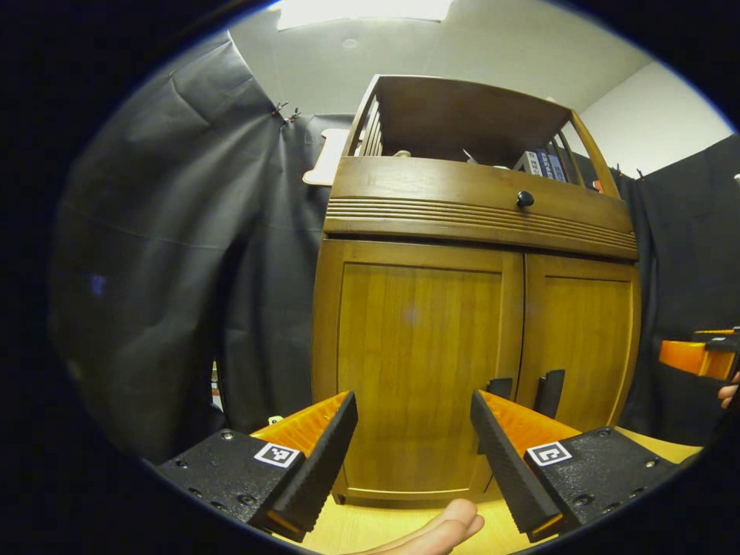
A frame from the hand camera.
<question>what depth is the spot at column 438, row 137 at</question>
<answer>Close to 64.2 centimetres.</answer>
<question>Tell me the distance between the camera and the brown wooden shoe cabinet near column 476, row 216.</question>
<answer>Around 29.6 centimetres.</answer>
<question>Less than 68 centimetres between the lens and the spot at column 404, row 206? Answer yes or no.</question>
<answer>Yes.</answer>
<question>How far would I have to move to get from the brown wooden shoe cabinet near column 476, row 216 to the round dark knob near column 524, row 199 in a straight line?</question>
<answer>Around 7.9 centimetres.</answer>
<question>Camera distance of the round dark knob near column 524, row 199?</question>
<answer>I'd say 27.6 centimetres.</answer>
